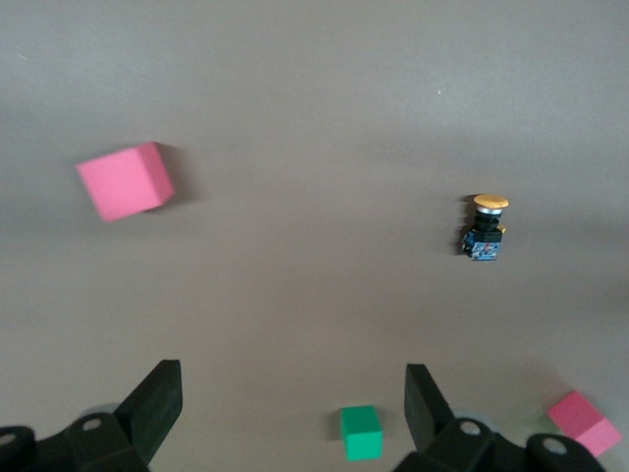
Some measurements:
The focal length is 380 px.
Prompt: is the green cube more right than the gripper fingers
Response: yes

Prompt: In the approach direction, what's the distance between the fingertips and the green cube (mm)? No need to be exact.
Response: 340

